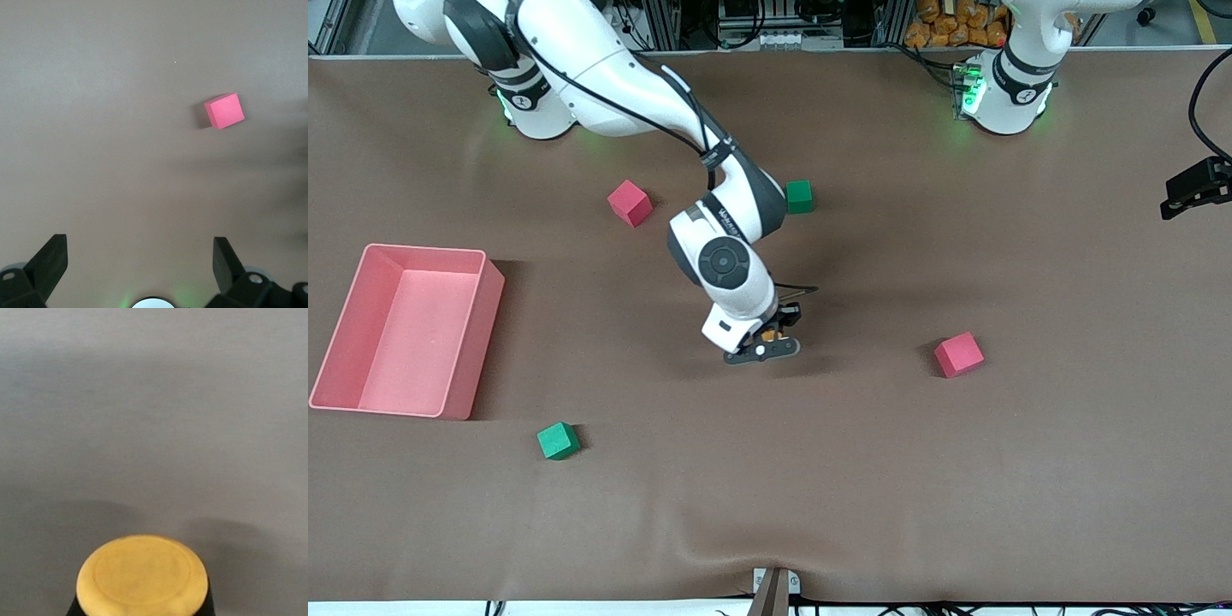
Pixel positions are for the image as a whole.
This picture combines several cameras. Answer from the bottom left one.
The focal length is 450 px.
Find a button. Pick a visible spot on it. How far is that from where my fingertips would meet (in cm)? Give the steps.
Where the fingertips would meet: at (145, 600), depth: about 16.4 cm
Button: at (141, 588), depth: about 12.7 cm
Forward = object depth - fingertip depth = 12.7 - 16.4 = -3.7 cm
Right of the fingertips: about 0.1 cm
Down from the fingertips: about -1.7 cm
Total distance = sqrt(forward^2 + right^2 + down^2) = sqrt((-3.7)^2 + 0.1^2 + (-1.7)^2) = 4.1 cm
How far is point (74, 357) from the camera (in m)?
0.172
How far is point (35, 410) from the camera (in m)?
0.178
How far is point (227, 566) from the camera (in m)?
0.177
